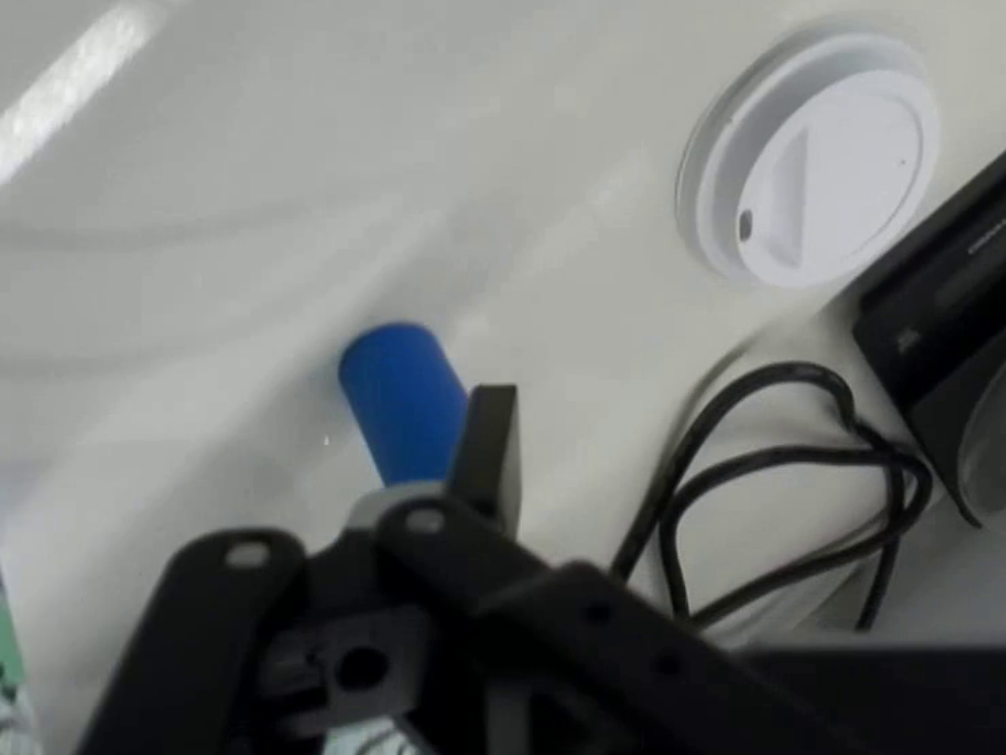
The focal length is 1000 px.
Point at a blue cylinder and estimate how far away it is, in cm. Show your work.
Pixel: (401, 385)
Edge pixels: (359, 426), (460, 381)
Apparent size = sqrt((460 - 359)**2 + (426 - 381)**2) = 111 px
Actual size ~ 2.8 cm
Distance = focal length * actual size / apparent size = 1000 * 2.8 / 111 = 25.2 cm
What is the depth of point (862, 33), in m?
0.290
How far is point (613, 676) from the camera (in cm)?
8.4
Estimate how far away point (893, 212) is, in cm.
32.5
